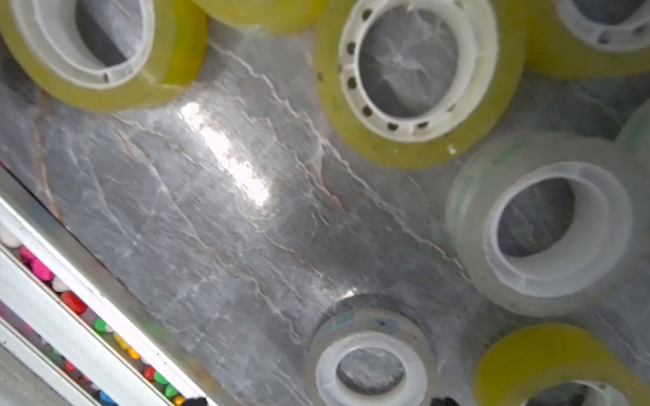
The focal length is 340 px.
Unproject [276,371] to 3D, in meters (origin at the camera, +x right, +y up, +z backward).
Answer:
(-0.019, -0.062, -0.129)

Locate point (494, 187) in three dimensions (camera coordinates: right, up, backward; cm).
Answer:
(4.3, 0.3, -9.0)

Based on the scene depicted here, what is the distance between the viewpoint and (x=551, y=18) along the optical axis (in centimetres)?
8.0

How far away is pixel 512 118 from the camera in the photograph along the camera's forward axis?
10.1 centimetres

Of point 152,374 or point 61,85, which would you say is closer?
point 61,85

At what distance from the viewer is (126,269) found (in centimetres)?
12.1

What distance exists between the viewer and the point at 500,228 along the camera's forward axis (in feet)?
0.359

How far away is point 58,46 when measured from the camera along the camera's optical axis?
0.293 feet

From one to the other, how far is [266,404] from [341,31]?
12.9 cm

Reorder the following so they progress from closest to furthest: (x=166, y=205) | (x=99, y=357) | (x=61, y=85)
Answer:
(x=61, y=85)
(x=166, y=205)
(x=99, y=357)

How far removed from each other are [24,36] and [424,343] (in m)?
0.144

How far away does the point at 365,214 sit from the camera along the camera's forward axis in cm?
11.0

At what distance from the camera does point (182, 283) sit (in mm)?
121

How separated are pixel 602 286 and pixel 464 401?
6.4 cm

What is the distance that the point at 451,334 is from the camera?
120 mm

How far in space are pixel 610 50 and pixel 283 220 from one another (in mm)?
91

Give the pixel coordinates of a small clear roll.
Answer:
(370,370)

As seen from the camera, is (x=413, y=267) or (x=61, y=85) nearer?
(x=61, y=85)
